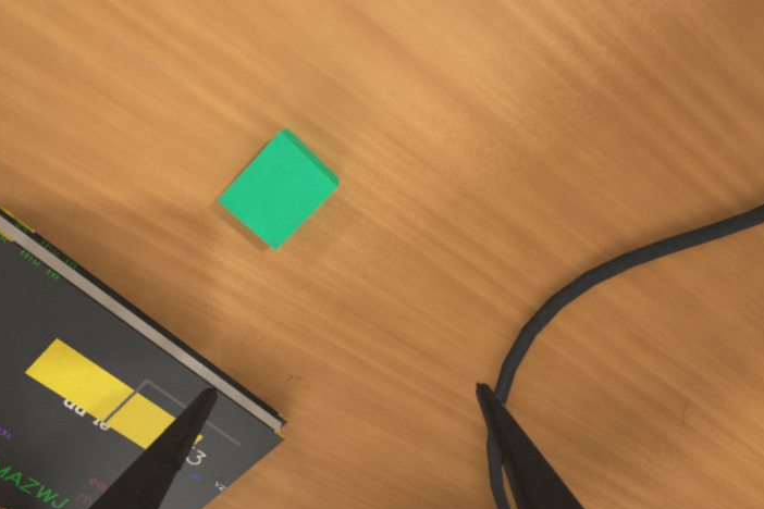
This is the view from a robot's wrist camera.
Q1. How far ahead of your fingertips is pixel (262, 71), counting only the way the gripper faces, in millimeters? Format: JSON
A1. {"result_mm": 20}

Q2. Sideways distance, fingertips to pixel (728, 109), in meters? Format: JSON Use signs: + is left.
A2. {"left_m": -0.113}

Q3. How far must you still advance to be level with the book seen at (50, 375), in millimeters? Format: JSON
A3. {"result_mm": 7}

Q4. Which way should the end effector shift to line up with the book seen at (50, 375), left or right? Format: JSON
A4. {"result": "left"}

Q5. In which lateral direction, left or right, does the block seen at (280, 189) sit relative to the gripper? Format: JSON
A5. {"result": "left"}

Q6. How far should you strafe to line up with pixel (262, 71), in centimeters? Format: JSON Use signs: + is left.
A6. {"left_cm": 2.1}

